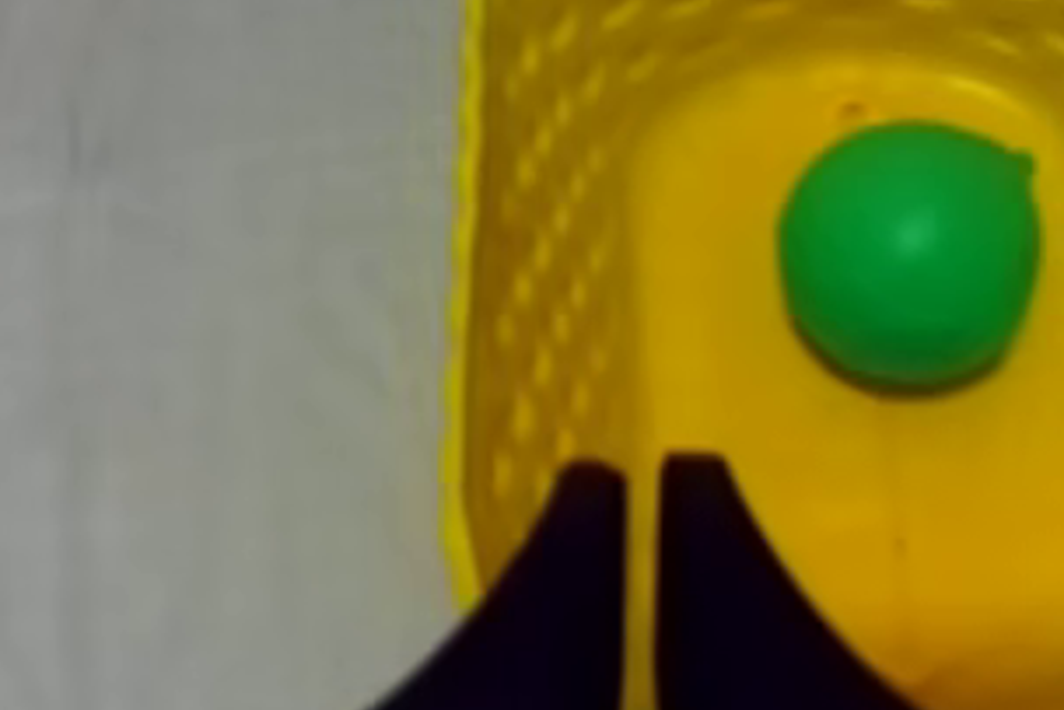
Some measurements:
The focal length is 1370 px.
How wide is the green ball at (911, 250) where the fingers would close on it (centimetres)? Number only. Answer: 6.0
